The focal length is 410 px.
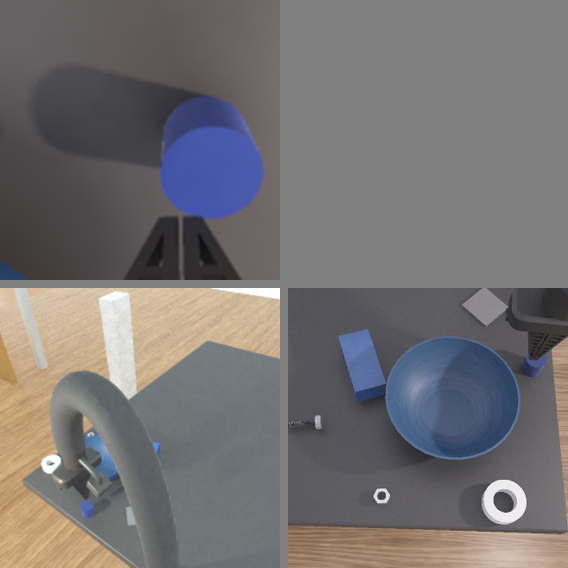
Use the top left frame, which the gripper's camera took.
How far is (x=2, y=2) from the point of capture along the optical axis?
138mm

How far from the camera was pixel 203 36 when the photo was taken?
0.448ft

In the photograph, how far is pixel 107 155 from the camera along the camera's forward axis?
156 mm

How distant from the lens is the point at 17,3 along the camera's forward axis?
13.8 cm

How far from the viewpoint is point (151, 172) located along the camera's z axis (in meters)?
0.157

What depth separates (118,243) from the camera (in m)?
0.171

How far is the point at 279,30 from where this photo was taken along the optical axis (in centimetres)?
13.3
